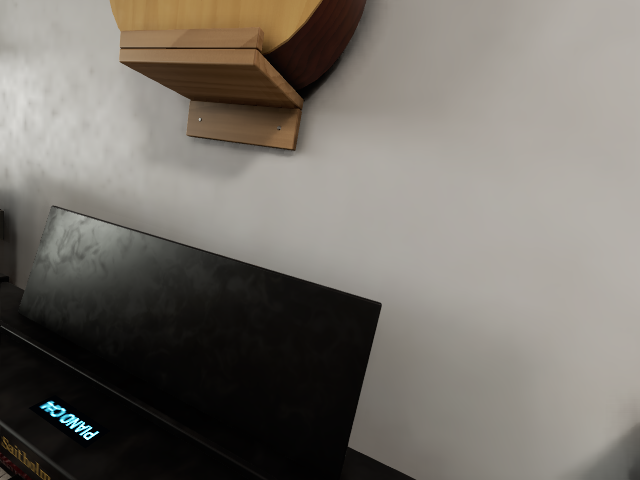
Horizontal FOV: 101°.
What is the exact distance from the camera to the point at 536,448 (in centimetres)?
35.0

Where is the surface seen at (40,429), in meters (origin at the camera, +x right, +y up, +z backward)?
(-0.300, -0.204, -0.285)

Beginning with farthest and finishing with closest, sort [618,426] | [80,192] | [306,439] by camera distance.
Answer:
[80,192] → [618,426] → [306,439]

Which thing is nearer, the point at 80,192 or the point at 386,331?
the point at 386,331

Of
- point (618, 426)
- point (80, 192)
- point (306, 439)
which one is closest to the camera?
point (306, 439)

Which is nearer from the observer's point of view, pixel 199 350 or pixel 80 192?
pixel 199 350

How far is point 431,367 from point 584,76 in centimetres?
40.9

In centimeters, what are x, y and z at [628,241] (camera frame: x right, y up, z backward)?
(35.4, -0.2, -30.4)

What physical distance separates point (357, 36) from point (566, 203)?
355 mm

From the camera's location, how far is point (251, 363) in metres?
0.330

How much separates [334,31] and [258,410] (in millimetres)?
479

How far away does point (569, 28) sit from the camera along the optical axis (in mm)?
306

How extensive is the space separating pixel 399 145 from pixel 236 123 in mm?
272

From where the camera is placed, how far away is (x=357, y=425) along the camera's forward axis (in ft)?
1.417

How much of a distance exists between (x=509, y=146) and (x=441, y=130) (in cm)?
8.4

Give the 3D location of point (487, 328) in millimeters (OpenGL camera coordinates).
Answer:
(227, -120, -358)

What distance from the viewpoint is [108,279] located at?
41.6 cm

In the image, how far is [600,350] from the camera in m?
0.320

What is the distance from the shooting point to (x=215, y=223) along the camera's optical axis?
494mm

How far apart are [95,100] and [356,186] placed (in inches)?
24.00

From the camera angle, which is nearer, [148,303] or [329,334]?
[329,334]

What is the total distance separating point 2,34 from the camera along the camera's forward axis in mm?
665

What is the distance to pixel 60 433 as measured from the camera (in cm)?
28.5
